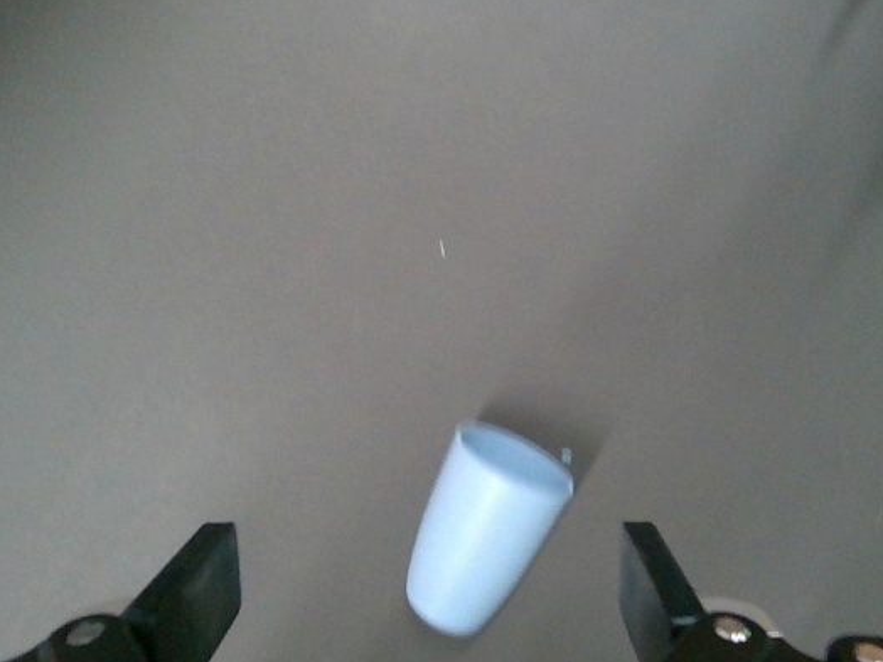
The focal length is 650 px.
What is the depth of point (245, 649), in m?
0.437
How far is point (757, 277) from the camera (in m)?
0.441
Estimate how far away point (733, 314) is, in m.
0.441
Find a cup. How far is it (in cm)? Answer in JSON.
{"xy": [501, 491], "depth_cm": 37.7}
